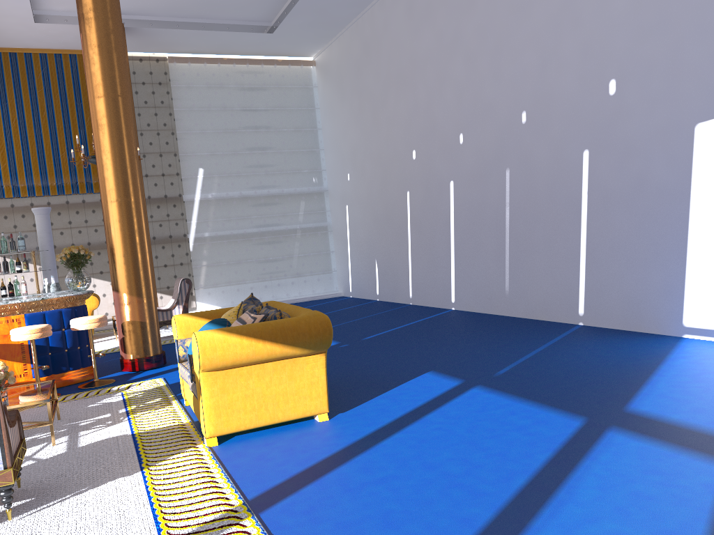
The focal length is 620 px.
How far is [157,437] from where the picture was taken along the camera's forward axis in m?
4.72

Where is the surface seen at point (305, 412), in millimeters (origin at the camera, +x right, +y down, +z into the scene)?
(-487, 1048, 4671)

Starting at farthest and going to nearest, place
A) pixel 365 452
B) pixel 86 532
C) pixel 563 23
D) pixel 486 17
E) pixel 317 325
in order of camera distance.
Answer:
pixel 486 17
pixel 563 23
pixel 317 325
pixel 365 452
pixel 86 532

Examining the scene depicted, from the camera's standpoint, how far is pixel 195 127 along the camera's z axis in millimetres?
13858

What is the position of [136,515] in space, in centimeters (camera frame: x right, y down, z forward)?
(-126, 130, 333)

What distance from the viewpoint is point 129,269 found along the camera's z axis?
7.56 meters

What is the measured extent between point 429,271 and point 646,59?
544 centimetres

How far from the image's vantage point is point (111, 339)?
435 inches

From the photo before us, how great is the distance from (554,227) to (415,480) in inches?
211

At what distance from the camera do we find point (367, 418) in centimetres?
471

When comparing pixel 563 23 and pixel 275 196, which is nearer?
pixel 563 23

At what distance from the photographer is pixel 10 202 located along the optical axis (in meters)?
12.5

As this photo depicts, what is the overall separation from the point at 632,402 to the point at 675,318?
252 cm

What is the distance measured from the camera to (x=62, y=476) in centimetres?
406

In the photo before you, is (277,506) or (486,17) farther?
(486,17)

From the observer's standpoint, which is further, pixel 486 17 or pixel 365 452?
pixel 486 17

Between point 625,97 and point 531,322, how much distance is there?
3123 millimetres

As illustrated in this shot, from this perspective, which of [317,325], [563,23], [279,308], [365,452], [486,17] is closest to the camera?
[365,452]

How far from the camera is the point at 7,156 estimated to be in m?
12.4

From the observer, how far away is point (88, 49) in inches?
292

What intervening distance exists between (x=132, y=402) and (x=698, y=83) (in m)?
6.29

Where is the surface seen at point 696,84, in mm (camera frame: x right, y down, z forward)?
(3164, -1838, 5994)

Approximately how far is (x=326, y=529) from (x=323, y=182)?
12696 mm
